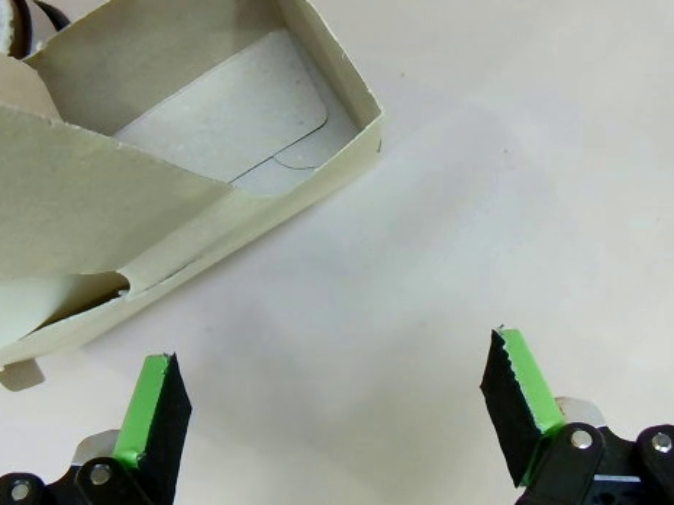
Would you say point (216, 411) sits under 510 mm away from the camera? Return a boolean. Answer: True
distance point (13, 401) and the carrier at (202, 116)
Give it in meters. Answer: The 3D distance between point (13, 401) and the carrier at (202, 116) comes to 0.20 m.
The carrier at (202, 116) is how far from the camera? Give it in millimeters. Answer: Along the camera's viewing axis, the carrier at (202, 116) is 246 mm out.
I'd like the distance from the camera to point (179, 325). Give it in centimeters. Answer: From where the picture was taken, point (179, 325) is about 25 cm away.
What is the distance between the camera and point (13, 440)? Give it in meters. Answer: The distance between the lens and point (13, 440) is 0.25 m.
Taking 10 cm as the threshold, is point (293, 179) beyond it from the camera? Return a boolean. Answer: True
